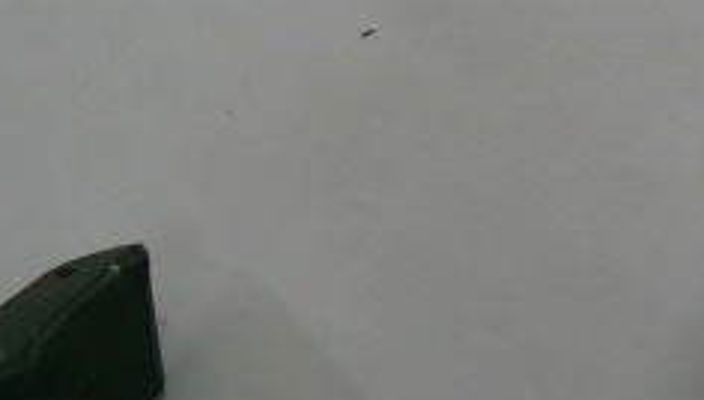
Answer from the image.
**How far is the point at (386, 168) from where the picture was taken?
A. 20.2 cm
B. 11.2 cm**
B. 11.2 cm

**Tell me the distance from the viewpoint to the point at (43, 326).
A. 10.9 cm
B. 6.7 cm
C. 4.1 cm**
B. 6.7 cm

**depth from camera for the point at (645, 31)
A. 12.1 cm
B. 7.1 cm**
A. 12.1 cm

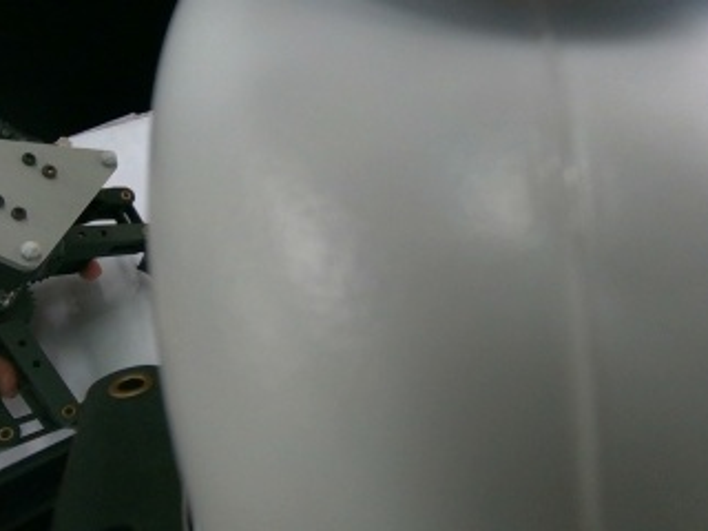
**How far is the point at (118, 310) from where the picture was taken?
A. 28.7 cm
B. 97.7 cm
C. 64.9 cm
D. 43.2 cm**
A. 28.7 cm

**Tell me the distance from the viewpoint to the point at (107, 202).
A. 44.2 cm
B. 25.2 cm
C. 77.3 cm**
B. 25.2 cm

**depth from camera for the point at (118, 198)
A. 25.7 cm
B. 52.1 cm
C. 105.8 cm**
A. 25.7 cm

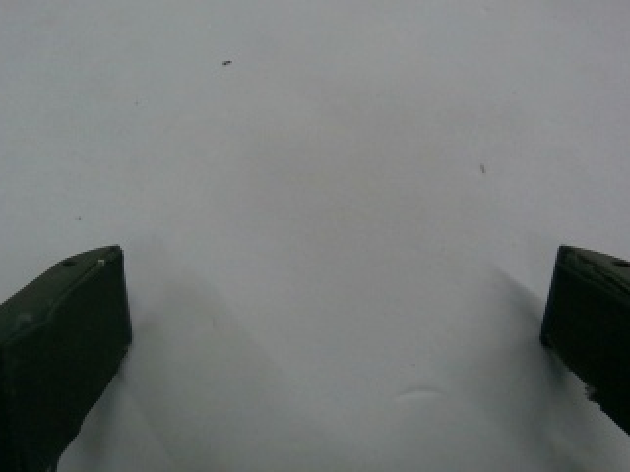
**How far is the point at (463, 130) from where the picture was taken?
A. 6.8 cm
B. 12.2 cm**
B. 12.2 cm

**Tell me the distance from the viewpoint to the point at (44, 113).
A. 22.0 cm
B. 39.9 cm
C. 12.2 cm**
C. 12.2 cm

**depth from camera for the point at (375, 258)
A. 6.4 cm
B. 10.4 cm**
B. 10.4 cm

